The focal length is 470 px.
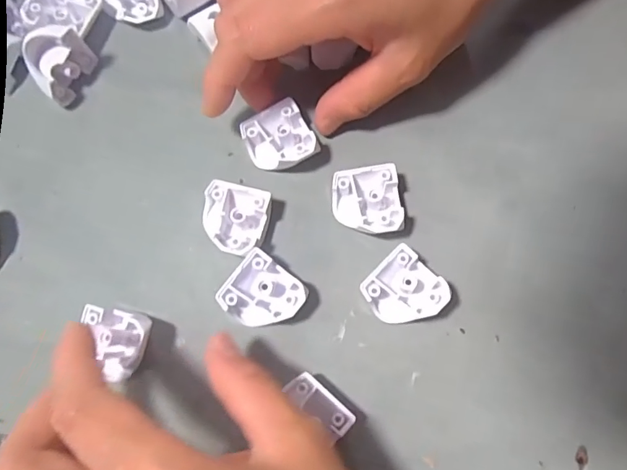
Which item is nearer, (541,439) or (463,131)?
(541,439)

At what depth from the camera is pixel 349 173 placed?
0.723ft

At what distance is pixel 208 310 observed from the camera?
219 millimetres

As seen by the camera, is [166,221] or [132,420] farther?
[166,221]

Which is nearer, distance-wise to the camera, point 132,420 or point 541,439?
point 132,420

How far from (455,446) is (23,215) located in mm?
227

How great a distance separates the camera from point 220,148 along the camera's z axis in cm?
23.9

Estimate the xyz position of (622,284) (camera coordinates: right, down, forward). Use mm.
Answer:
(144, 23, 218)

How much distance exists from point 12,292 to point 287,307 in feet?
0.425

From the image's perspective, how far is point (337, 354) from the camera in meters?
0.214

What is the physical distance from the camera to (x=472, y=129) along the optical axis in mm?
235

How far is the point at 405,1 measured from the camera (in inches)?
6.91

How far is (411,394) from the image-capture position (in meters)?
0.211

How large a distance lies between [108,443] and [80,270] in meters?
0.108

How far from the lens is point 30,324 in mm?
218

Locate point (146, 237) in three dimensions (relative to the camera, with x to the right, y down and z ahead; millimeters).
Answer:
(-80, 1, 228)

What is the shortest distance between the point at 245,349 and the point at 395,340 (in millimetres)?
69

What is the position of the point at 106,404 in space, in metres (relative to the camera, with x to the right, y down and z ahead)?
(-0.064, 0.052, 0.145)

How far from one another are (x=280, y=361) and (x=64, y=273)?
0.361ft

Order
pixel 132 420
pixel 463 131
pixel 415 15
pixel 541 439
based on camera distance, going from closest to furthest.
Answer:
1. pixel 132 420
2. pixel 415 15
3. pixel 541 439
4. pixel 463 131

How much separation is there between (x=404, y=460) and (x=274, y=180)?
14.1 centimetres

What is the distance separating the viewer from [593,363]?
20.9 cm

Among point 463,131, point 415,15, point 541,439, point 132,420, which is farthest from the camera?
point 463,131
